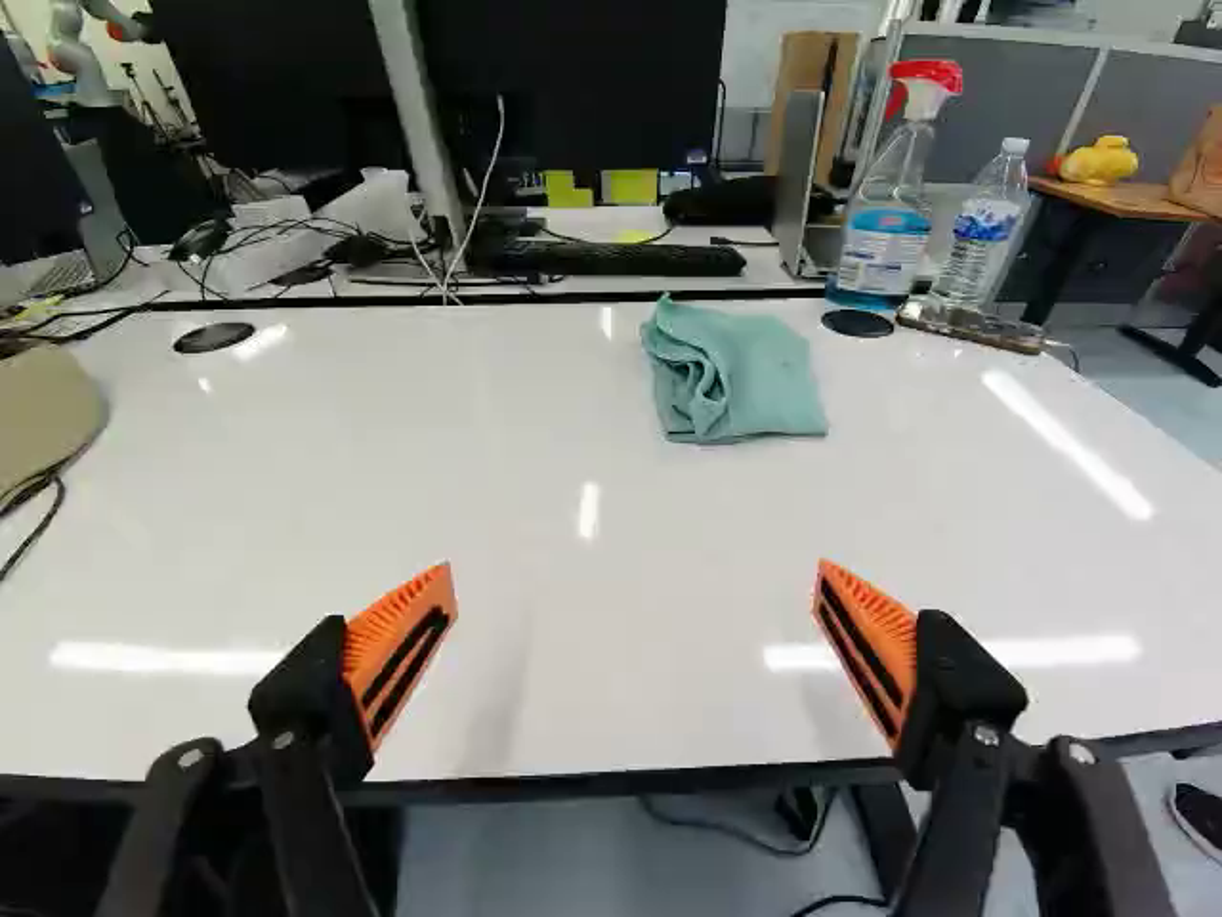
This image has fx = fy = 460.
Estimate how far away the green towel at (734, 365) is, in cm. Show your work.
True size ~ 16.2 cm
Endpoints: (652, 372), (811, 360)
Size in the image = sqrt((811 - 652)**2 + (372 - 360)**2) = 159 px
Distance from the camera = focal length * true size / size in the image = 460 * 16.2 / 159 = 46.9 cm
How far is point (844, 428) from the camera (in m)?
0.417
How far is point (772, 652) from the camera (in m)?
0.248
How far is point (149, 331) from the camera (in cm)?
58.7
